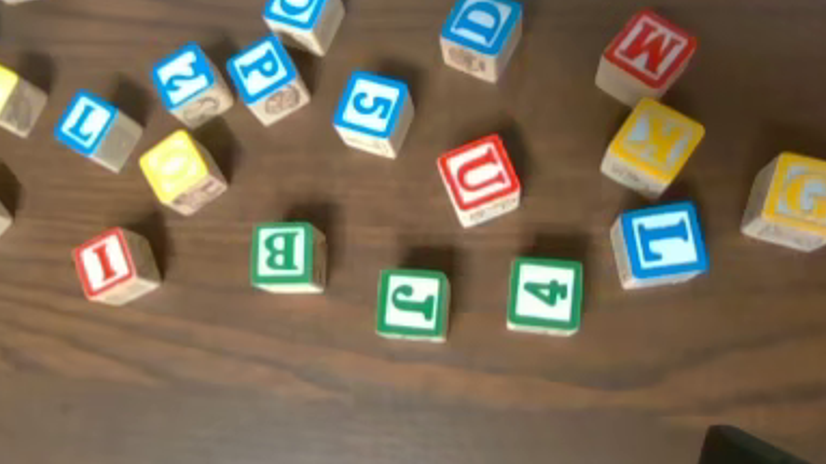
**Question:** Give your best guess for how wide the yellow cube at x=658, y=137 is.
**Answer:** 2.9 cm

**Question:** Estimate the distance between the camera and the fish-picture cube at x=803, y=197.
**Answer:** 28.5 cm

